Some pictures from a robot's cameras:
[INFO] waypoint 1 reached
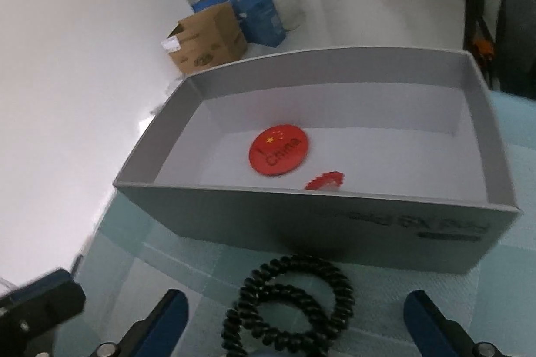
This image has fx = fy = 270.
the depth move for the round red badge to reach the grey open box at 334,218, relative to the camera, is closer
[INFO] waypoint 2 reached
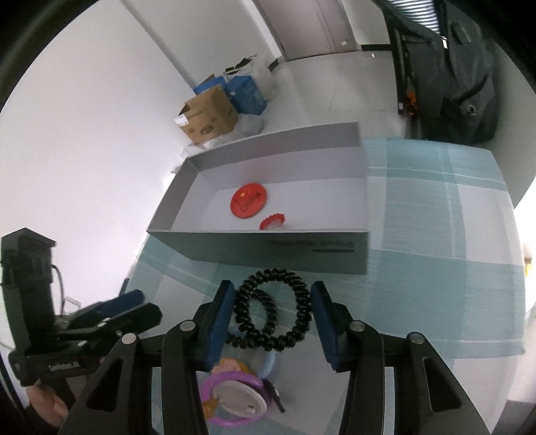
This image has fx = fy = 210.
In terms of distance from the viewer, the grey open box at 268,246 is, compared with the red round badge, closer.
